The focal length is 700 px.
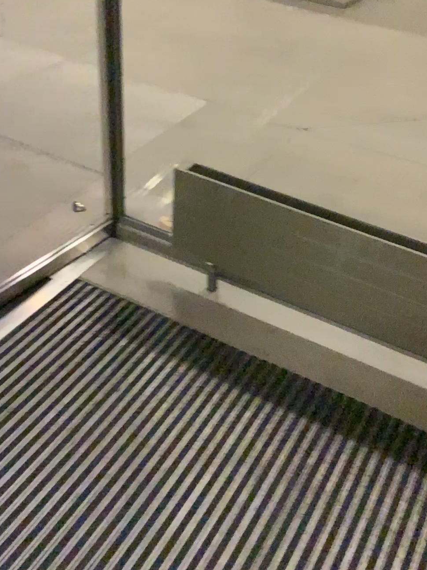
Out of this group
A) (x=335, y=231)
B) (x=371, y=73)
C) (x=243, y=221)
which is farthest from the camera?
(x=371, y=73)

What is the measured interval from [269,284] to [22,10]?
2.94 m

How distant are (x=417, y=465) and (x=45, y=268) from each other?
1.23m

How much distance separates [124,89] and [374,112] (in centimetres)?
121

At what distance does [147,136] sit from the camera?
117 inches

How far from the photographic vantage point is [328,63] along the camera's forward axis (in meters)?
3.74

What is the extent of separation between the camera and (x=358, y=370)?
1.94 meters

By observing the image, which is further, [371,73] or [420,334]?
[371,73]

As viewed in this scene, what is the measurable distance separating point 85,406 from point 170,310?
1.38 ft

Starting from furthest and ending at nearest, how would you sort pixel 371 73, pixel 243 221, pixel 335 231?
pixel 371 73 → pixel 243 221 → pixel 335 231

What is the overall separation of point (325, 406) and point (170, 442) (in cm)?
42

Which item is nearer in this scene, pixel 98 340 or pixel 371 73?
pixel 98 340

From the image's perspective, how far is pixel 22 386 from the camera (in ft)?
6.03

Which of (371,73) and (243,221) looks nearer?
(243,221)

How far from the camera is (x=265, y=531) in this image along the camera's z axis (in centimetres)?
156

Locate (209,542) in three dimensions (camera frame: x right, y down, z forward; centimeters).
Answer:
(-1, 54, 154)

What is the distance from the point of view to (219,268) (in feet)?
7.08

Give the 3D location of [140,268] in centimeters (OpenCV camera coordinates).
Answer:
(-23, -5, 225)

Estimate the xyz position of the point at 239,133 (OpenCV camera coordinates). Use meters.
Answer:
(0.12, -0.67, 3.04)

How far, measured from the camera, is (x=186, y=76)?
11.4ft

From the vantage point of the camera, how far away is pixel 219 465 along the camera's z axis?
1.69 m

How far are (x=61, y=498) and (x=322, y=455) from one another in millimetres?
614

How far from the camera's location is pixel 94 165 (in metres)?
2.75
